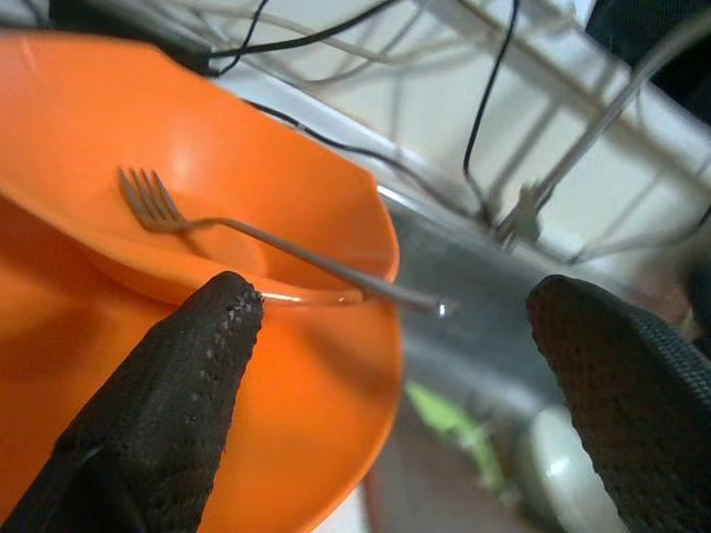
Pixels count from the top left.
<question>Depth estimate for the matching orange plate at (334, 445), please. (Unit: centimetres)</question>
<answer>17.5</answer>
<question>Compute the depth difference, the spot at (526, 399) minus the spot at (654, 384). (Unit: centimetres)</question>
<answer>56.3</answer>
<question>Along the viewing direction, how far away is the spot at (180, 512) in centimetres?</question>
<answer>6.3</answer>
<question>If I drew a straight line from the matching orange plate at (334, 445) to the spot at (300, 110), how long would it be in centimetres?</question>
<answer>42.0</answer>
<question>How far from the spot at (171, 17) is the spot at (654, 384) in centimetres?</question>
<answer>51.1</answer>
<question>the depth at the spot at (300, 110) in centimetres?</question>
<answer>50.6</answer>
<question>At what distance from the camera does the spot at (171, 17) appear in centimetres?</question>
<answer>43.5</answer>
<question>what depth is the spot at (424, 67) at
(Unit: centimetres)</question>
<answer>50.7</answer>
